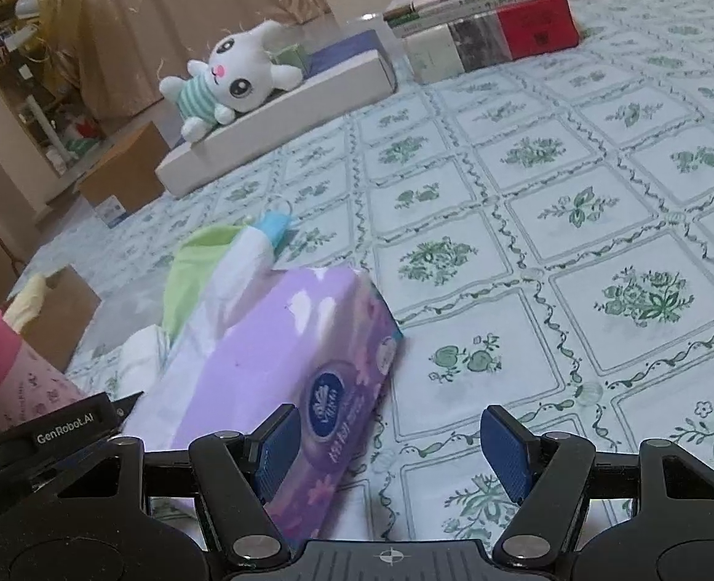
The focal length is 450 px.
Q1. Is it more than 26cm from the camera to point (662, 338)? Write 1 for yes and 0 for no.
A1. 0

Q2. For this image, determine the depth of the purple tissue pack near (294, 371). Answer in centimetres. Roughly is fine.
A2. 19cm

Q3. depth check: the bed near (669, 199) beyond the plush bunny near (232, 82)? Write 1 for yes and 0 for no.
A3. 0

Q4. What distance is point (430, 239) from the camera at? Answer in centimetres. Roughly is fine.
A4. 32cm

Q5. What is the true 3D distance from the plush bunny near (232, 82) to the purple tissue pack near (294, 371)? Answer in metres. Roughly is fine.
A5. 0.50m

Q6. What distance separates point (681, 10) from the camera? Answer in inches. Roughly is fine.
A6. 18in

